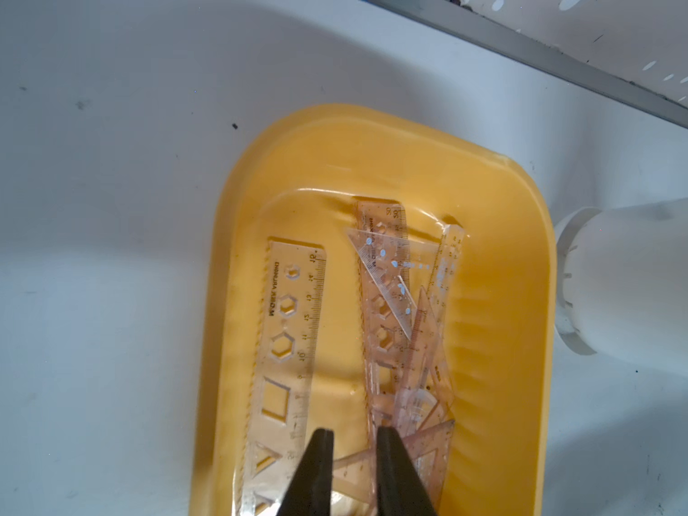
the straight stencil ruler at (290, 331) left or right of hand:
left
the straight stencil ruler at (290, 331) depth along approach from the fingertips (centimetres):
7.0
